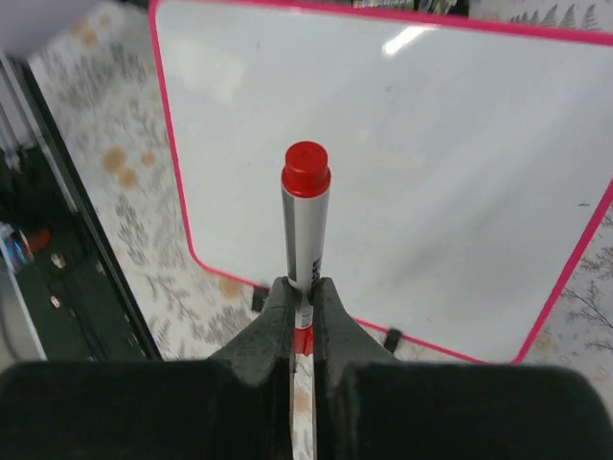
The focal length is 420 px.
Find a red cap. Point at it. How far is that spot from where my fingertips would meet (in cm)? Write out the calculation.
Where the fingertips would meet: at (305, 286), depth ≈ 14.9 cm
Red cap: at (305, 174), depth ≈ 8.7 cm
Forward = object depth - fingertip depth = 8.7 - 14.9 = -6.2 cm
Right of the fingertips ≈ 0.0 cm
Down from the fingertips ≈ -3.1 cm
Total distance = √(forward² + right² + down²) = √((-6.2)² + 0.0² + (-3.1)²) = 6.9 cm
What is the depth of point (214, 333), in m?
0.480
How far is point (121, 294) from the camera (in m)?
0.524
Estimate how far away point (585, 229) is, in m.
0.275
